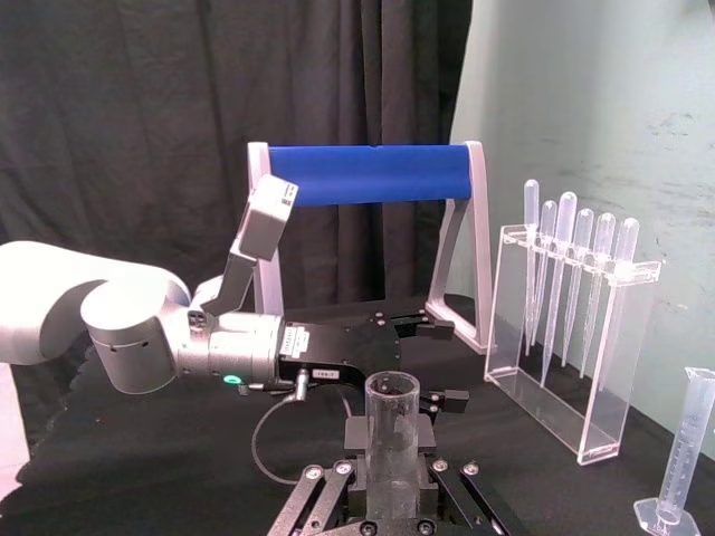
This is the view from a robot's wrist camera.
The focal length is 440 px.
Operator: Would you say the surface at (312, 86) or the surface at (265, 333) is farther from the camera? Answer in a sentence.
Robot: The surface at (312, 86) is more distant.
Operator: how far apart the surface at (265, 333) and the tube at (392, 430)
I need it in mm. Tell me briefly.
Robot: ~217 millimeters
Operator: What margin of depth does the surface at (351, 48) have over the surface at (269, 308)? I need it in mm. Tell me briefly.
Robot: Approximately 440 millimeters.
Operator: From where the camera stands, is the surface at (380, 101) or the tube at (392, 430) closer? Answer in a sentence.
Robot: The tube at (392, 430) is nearer the lens.
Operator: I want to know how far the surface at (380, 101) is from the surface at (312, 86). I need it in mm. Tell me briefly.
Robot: About 203 millimeters, straight-line.
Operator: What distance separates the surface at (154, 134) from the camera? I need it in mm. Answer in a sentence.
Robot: The depth is 1040 millimeters.
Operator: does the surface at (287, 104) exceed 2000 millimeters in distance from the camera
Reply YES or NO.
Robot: NO
